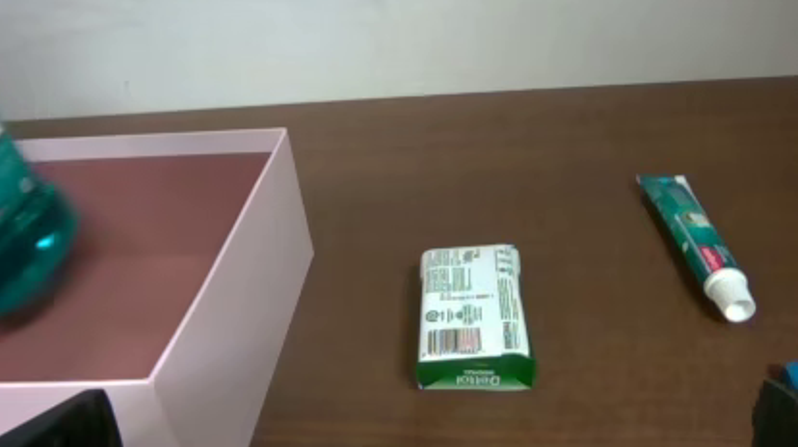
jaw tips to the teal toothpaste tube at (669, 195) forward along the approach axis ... 12 in
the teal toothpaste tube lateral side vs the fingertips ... right
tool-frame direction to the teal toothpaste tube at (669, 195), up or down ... down
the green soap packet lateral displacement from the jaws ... 1 in to the right
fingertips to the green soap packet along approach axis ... 6 in
